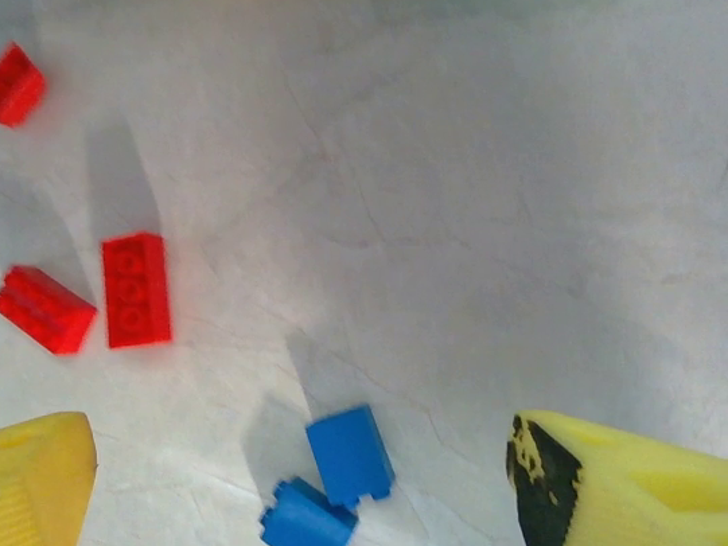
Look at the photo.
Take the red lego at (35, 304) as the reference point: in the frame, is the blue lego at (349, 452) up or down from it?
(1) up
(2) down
(2) down
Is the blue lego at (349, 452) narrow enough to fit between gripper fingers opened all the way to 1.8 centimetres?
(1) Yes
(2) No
(2) No
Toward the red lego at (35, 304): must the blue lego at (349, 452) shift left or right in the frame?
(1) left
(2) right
(1) left
